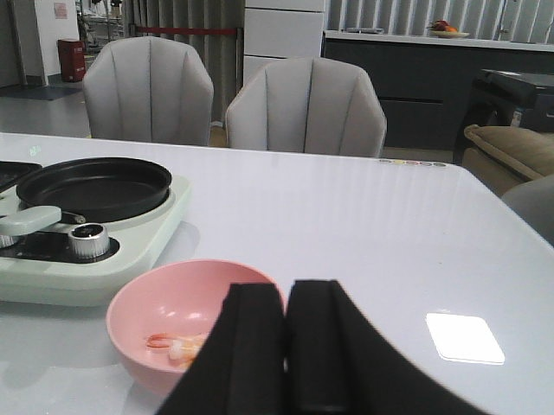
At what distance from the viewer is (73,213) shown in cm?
42.8

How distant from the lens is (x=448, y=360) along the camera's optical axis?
373 millimetres

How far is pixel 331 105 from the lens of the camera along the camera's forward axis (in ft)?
4.295

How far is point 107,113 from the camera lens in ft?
5.444

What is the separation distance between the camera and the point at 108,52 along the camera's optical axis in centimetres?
165.3

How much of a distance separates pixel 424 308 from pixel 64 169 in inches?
17.68

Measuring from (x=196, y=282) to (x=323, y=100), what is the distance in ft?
3.400

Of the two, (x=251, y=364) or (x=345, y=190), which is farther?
(x=345, y=190)

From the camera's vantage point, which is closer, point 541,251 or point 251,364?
point 251,364

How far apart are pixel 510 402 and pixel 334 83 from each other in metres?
1.097

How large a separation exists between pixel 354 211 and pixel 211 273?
0.331 m

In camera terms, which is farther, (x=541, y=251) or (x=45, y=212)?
(x=541, y=251)

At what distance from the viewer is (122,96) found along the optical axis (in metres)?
1.698

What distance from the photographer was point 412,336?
1.308ft

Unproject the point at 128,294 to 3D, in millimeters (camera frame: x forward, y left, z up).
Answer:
(337, 115, -76)

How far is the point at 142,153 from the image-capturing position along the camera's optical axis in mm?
852

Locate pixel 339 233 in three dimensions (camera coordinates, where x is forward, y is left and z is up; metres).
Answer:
(0.582, -0.089, -0.050)

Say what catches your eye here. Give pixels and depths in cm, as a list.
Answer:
- pink bowl (165, 312): 36.5 cm
